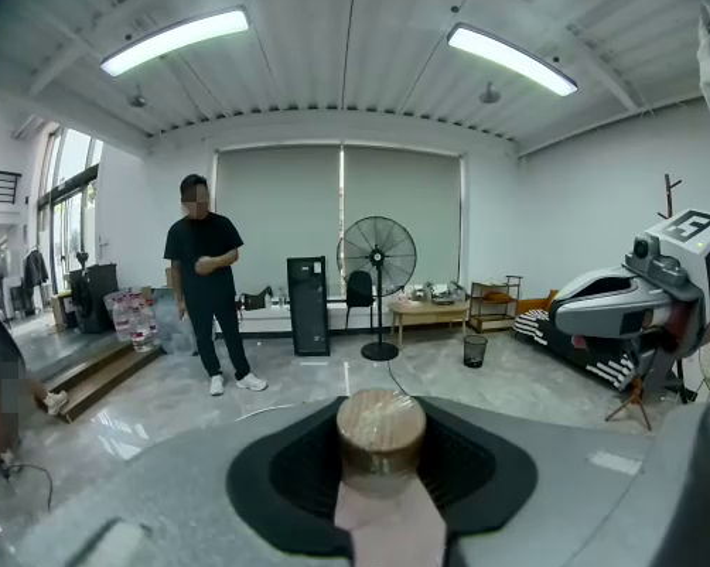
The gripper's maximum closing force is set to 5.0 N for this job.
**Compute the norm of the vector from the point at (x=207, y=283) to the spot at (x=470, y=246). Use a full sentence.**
The spot at (x=470, y=246) lies at a distance from the point at (x=207, y=283) of about 3.00 m.

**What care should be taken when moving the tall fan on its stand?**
Keep it upright and mind the cord

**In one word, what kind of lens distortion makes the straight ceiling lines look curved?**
Fisheye

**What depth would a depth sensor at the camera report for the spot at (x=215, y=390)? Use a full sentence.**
The z-distance from the camera to the spot at (x=215, y=390) is 1.47 m.

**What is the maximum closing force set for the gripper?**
The maximum closing force is set to 5.0 N.

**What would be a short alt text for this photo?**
Man in dark clothes in a white-walled workshop

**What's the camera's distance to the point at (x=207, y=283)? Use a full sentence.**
The point at (x=207, y=283) is at a depth of 1.37 m.

